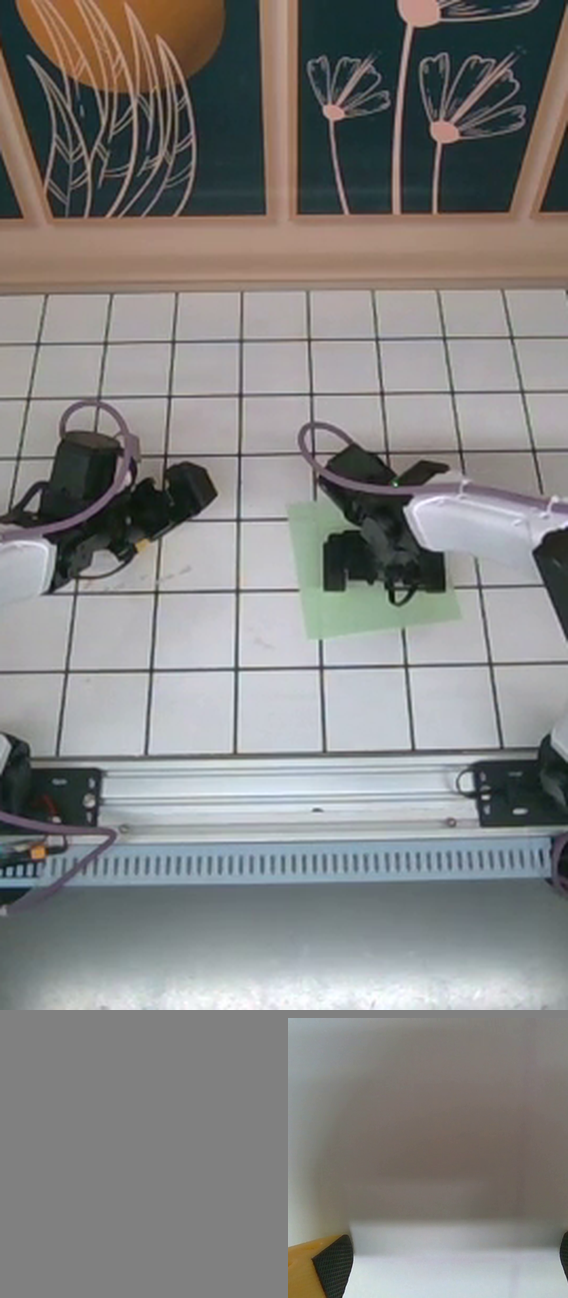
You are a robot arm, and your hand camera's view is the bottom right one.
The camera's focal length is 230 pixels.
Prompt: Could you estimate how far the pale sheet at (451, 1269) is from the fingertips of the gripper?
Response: 1.6 centimetres

